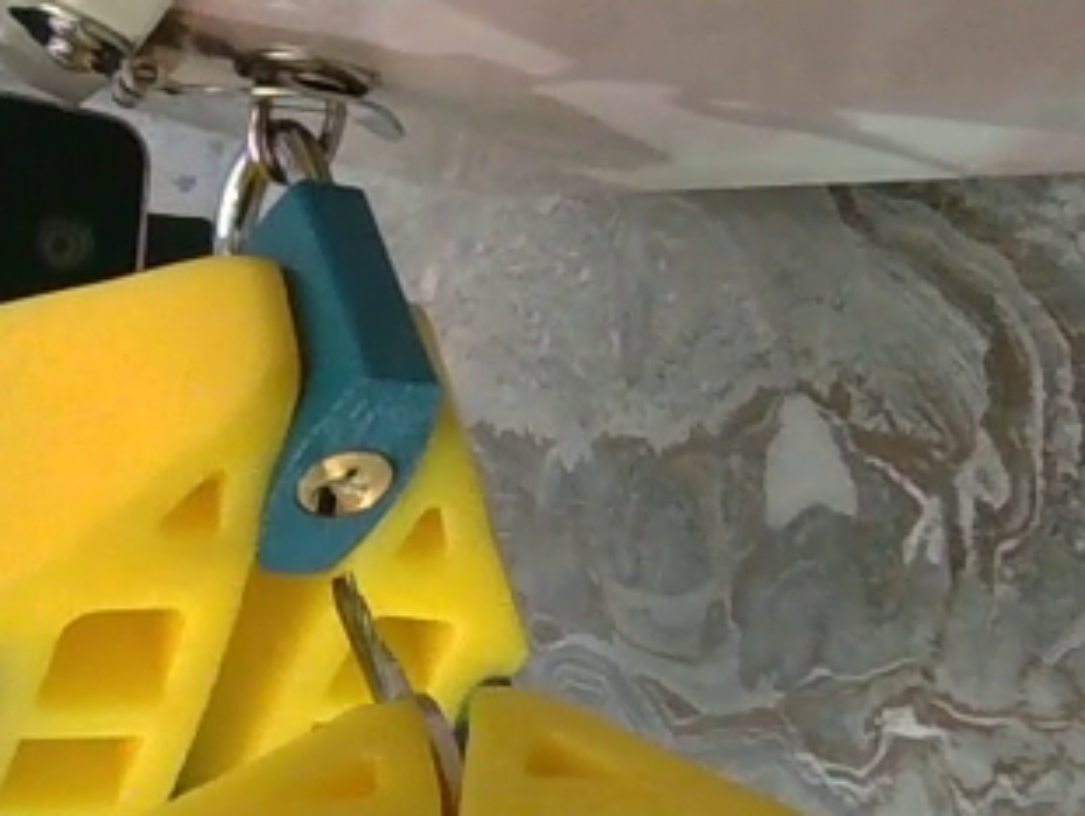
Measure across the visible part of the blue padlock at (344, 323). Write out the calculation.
Physical span ≈ 3.0 cm
Opposite edges: (339, 182), (354, 546)
Span in pixels = sqrt((354 - 339)^2 + (546 - 182)^2) = 364 px
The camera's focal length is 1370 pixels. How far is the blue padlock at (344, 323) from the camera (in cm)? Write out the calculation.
Depth = focal length * physical span / span in pixels = 1370 * 3.0 / 364 = 11.3 cm
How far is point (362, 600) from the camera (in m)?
0.12
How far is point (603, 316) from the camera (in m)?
0.25
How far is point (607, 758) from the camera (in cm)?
8.0
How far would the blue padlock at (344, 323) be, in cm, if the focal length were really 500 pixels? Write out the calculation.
Depth = focal length * physical span / span in pixels = 500 * 3.0 / 364 = 4.1 cm
